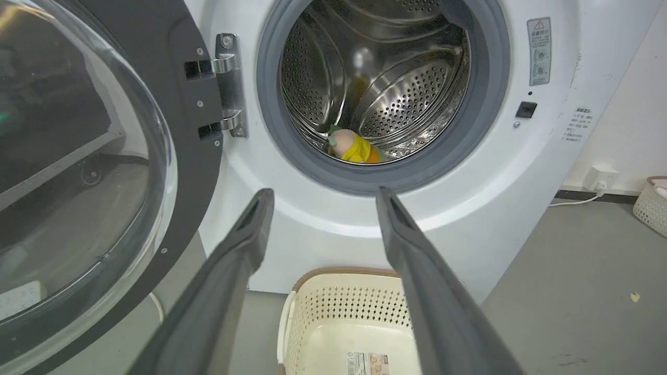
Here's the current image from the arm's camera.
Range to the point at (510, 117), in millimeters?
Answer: 353 millimeters.
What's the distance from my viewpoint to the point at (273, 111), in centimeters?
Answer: 37.3 centimeters.
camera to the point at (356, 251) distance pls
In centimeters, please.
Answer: 48.6 centimeters.
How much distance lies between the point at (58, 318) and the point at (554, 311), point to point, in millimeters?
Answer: 918 millimeters.
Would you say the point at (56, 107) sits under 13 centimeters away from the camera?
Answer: No.
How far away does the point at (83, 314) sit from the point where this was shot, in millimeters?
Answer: 203 millimeters.
